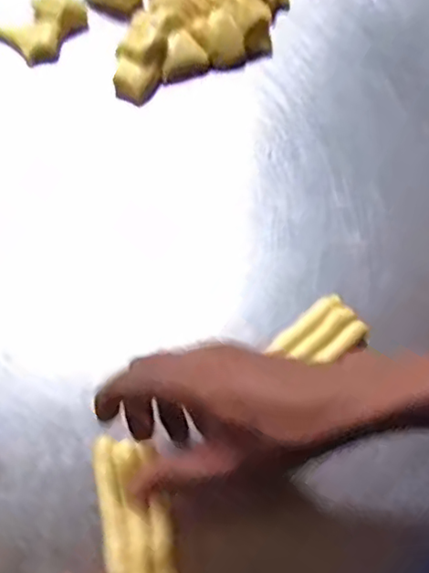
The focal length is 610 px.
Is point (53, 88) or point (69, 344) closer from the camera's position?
point (69, 344)

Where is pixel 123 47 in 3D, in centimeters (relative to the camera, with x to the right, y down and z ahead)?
(-8.1, -20.0, 57.6)

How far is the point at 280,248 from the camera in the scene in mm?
518

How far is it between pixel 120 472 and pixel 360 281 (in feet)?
0.814

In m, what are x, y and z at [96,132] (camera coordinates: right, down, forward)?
(-0.106, -0.132, 0.571)

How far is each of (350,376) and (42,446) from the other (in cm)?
22.4

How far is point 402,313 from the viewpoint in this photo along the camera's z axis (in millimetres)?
497

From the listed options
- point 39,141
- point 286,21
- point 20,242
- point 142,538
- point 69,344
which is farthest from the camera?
point 286,21

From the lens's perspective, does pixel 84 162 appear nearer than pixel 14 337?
No

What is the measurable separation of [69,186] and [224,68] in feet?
0.598

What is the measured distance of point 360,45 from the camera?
622mm

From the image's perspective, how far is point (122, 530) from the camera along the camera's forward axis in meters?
0.372

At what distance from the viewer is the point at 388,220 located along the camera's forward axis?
52.7 centimetres

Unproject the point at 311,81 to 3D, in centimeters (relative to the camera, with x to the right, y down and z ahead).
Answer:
(8.5, -17.6, 60.4)

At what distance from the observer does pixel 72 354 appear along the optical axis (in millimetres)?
453

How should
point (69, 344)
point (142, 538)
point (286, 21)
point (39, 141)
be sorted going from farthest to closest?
1. point (286, 21)
2. point (39, 141)
3. point (69, 344)
4. point (142, 538)

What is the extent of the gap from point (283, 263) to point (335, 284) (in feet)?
0.148

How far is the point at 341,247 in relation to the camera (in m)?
0.515

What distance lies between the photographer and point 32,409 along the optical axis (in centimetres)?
42.9

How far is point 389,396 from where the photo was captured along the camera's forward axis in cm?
32.0

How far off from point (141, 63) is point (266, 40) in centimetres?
12.1
